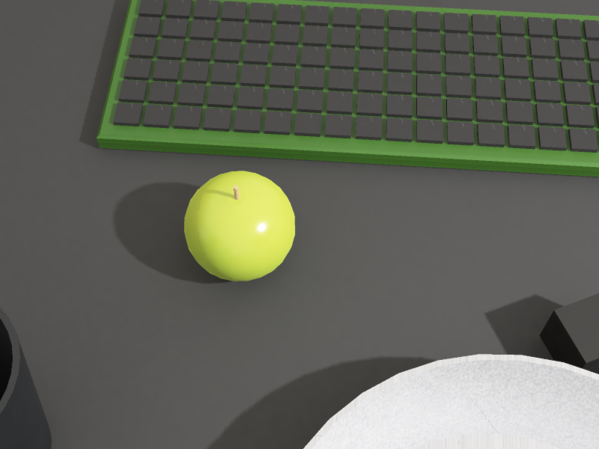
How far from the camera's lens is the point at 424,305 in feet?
1.612

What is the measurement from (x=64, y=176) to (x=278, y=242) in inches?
6.22

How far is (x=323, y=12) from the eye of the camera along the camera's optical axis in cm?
59.0

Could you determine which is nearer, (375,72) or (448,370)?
(448,370)

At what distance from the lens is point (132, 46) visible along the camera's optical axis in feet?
1.878

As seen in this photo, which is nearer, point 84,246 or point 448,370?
point 448,370

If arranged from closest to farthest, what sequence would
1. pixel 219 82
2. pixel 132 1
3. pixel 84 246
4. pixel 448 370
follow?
pixel 448 370 → pixel 84 246 → pixel 219 82 → pixel 132 1

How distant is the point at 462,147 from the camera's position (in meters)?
0.533

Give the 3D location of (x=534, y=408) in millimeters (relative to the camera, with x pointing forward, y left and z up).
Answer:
(437, -119, -93)

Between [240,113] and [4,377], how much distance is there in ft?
0.704

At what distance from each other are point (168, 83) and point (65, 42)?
9.5cm

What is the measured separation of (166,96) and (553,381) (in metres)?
0.292

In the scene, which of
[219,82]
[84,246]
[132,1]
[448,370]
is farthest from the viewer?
[132,1]

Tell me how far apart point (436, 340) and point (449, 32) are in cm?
22.2

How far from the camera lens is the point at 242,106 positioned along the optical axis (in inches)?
21.54

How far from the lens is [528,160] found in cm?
52.9

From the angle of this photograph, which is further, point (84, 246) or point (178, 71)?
point (178, 71)

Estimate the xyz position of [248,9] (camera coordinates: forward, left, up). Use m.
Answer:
(0.596, 0.035, 0.149)

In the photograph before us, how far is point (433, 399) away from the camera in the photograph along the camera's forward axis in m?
0.432

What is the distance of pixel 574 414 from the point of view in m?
0.433

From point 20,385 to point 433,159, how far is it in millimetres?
285

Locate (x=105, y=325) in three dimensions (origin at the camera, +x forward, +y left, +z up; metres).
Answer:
(0.484, 0.109, -0.057)

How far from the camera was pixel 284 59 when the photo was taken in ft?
1.861
